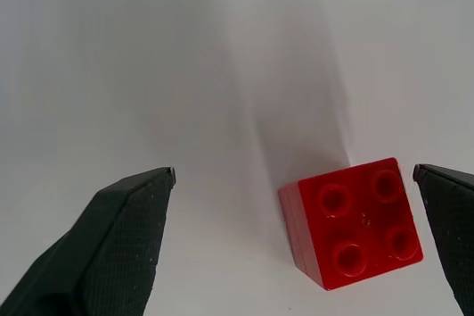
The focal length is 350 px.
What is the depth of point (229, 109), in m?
0.131
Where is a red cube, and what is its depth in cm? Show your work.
Position in the image: (355, 220)
Edges: (335, 172), (364, 279)
Apparent span = √((364 − 335)² + (279 − 172)²) = 111 px
True span ≈ 3.1 cm
Distance = focal length × true span / apparent span = 350 × 3.1 / 111 = 9.8 cm
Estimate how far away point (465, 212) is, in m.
0.077
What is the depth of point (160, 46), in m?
0.131
